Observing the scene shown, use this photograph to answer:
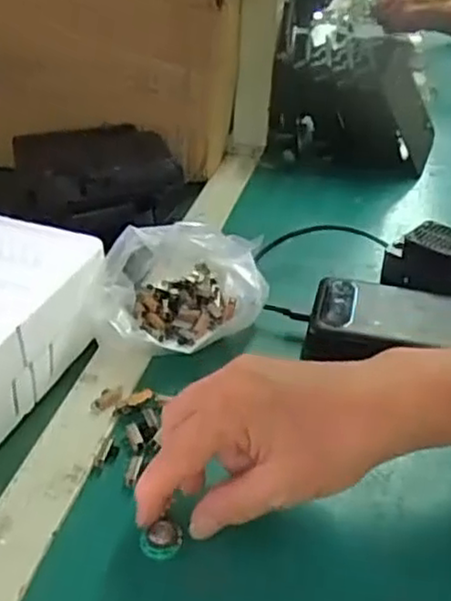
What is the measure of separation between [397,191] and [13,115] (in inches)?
15.30

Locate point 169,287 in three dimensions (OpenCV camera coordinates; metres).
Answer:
(-0.041, -0.010, 0.518)

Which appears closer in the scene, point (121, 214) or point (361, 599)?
point (361, 599)

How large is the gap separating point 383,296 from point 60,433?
0.23 metres

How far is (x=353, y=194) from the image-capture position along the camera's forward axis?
0.69 m

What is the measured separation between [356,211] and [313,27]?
752 mm

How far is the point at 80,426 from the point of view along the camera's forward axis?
42.1 cm

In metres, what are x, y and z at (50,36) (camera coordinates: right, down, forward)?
(-0.156, -0.236, 0.628)

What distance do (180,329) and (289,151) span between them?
35.1 centimetres

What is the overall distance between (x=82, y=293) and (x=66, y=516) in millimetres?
155

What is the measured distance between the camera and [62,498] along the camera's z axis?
1.238ft

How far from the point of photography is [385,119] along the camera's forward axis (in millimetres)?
757

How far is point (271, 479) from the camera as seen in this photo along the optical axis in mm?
324

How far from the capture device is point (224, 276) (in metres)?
0.50

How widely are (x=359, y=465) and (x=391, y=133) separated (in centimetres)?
52.4

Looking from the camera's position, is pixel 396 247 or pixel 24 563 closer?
pixel 24 563

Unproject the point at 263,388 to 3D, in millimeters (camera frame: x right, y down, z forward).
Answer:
(18, 40, 327)

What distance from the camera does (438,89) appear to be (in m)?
1.03

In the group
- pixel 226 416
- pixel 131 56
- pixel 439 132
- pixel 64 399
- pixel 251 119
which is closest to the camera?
pixel 226 416

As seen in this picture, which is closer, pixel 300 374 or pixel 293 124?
pixel 300 374

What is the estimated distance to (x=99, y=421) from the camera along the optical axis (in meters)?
0.42

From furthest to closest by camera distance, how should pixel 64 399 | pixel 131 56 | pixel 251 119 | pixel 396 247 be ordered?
pixel 251 119
pixel 131 56
pixel 396 247
pixel 64 399

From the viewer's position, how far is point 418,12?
1066mm
